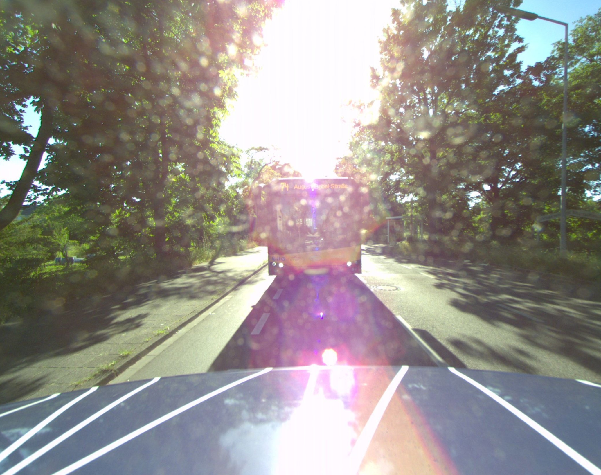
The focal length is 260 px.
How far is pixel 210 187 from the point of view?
10680mm

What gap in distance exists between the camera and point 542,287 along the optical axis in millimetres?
6899

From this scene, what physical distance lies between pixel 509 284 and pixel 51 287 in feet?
37.5

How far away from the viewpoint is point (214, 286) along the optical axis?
7.81 metres

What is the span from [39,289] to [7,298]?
61 centimetres

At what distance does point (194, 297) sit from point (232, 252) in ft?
32.5

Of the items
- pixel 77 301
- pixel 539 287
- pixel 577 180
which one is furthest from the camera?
pixel 577 180

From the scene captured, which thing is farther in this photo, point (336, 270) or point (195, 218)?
point (195, 218)

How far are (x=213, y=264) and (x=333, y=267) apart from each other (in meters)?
7.16

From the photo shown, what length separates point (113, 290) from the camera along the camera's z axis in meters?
7.07

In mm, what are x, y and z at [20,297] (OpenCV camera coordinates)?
(-5826, 1254, 5926)

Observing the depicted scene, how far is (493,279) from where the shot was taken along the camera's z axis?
825cm

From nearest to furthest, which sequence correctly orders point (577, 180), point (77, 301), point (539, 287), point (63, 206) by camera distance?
point (77, 301) < point (539, 287) < point (63, 206) < point (577, 180)

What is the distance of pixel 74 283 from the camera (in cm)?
679

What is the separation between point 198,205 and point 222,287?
7268 millimetres

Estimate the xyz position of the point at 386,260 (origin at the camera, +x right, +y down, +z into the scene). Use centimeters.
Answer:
(455, 119, 1361)

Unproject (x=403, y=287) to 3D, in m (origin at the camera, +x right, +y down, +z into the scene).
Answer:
(2.94, 1.40, 7.31)

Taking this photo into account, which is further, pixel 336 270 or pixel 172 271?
pixel 172 271

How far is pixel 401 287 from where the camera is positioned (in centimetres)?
732

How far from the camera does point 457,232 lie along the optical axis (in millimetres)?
29766

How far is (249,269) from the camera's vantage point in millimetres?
10940

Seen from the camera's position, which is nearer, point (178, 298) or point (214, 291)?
point (178, 298)

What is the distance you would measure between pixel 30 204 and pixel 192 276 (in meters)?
4.39
